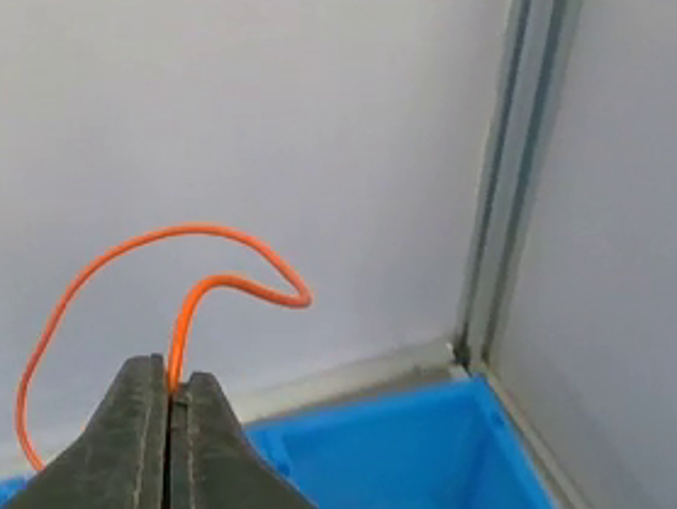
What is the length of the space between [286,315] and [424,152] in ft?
0.545

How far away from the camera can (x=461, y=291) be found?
817mm

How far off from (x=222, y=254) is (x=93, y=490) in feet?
1.957

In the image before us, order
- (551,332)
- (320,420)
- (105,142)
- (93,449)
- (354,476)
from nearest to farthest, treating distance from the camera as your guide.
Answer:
(93,449) < (105,142) < (320,420) < (354,476) < (551,332)

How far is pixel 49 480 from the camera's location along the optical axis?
92mm

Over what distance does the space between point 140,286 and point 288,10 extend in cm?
22.2

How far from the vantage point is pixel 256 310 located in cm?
73.4

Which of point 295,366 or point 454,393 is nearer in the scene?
point 454,393

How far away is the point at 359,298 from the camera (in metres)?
0.774

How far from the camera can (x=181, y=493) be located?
0.093 meters

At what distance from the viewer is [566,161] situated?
68.6cm

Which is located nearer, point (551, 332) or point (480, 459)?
point (480, 459)

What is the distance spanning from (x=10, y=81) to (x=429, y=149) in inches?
11.94

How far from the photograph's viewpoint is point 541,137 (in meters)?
0.696

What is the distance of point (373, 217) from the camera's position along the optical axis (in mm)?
722

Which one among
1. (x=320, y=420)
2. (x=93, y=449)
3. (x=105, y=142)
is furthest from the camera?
(x=320, y=420)

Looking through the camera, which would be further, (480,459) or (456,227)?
(456,227)

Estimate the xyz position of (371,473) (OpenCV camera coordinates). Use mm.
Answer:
(21, 151, 666)

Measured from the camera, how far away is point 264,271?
0.712m

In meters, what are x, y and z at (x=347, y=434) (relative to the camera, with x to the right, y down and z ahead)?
(0.004, 0.118, 0.629)

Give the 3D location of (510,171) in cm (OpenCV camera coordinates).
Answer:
(12.1, -5.9, 71.7)

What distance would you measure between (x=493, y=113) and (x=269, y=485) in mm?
628

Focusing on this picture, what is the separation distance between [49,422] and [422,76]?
1.250ft
